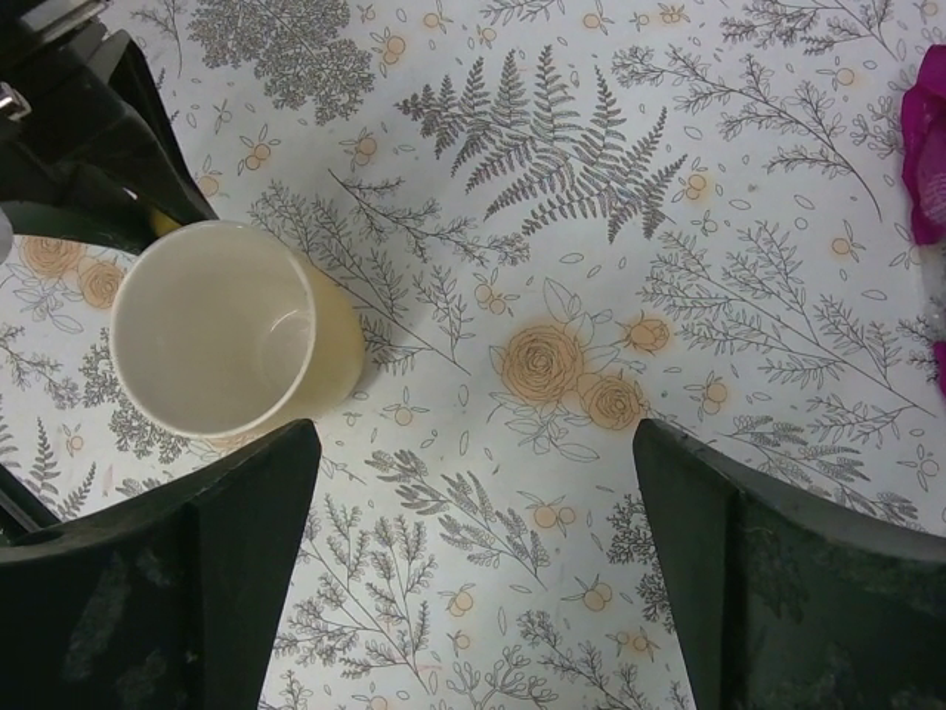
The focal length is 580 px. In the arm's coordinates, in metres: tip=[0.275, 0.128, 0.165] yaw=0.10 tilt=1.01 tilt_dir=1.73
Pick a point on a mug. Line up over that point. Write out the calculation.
Mug: at (234, 340)
Going straight down, the gripper lands at: (503, 438)
Gap right in the image ~ -0.131 m
Gap up in the image ~ 0.048 m
Image right, in the arm's axes = (cos(yaw), sin(yaw)) = (cos(0.10), sin(0.10)) = (0.995, 0.100)
Image up, in the arm's axes = (-sin(yaw), cos(yaw)) = (-0.100, 0.995)
Move = gap right * image right + gap up * image up = -0.131 * (0.995, 0.100) + 0.048 * (-0.100, 0.995) = (-0.135, 0.035) m
Target = tip + move = (0.275, 0.128) + (-0.135, 0.035) = (0.140, 0.163) m
Length of the move = sqrt((-0.135)**2 + 0.035**2) = 0.139 m
Lined up before moving (within 0.02 m)? 0.139 >= 0.02, so no
